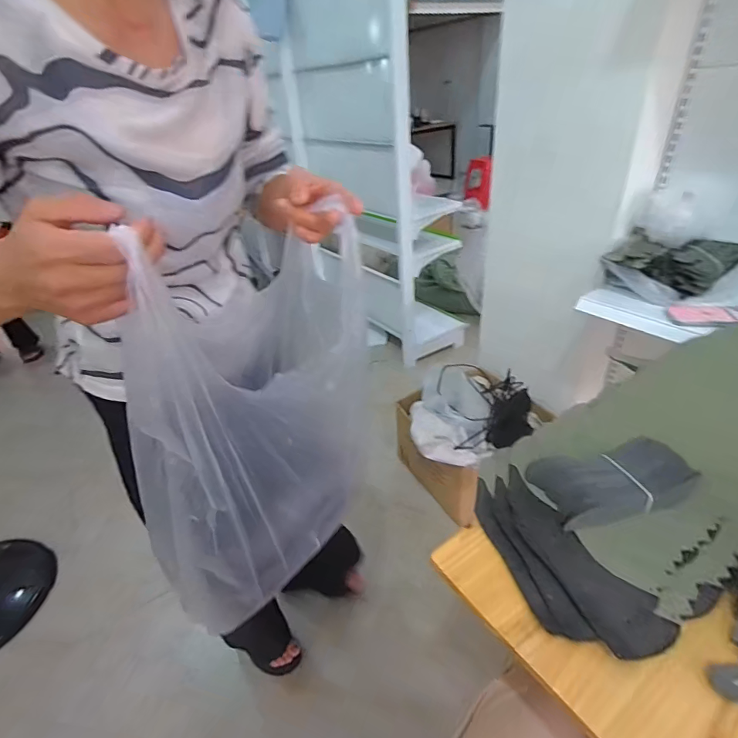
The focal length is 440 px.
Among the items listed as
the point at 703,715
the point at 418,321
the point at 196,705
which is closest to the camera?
the point at 703,715

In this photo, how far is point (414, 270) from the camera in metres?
2.120

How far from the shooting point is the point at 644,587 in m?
0.475

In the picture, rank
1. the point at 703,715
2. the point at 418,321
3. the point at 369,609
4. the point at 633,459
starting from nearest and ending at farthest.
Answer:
the point at 703,715
the point at 633,459
the point at 369,609
the point at 418,321

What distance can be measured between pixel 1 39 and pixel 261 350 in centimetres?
39.2

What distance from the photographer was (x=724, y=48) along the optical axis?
109.0 centimetres

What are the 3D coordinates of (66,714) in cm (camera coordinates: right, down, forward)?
(-86.1, 98.4, 124.0)

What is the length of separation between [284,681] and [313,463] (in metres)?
0.998

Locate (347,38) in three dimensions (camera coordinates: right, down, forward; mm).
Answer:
(-116, -1806, 2376)

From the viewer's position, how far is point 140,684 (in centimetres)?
124.2

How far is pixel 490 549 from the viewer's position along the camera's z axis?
0.563 meters

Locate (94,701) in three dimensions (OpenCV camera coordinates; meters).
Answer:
(-0.780, 0.944, 1.237)

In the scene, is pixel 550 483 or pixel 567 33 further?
pixel 567 33

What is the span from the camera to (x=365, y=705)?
1260 millimetres

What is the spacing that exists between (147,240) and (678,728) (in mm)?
629

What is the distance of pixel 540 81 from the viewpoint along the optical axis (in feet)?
4.497

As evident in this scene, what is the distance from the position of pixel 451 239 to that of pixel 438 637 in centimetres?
167.8

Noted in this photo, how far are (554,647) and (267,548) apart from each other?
1.103ft

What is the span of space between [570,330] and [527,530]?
121.6cm

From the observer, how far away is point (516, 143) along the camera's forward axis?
152.5 cm

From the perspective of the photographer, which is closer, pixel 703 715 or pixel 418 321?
pixel 703 715

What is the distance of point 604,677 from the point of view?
442mm

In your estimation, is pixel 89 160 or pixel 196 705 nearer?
pixel 89 160
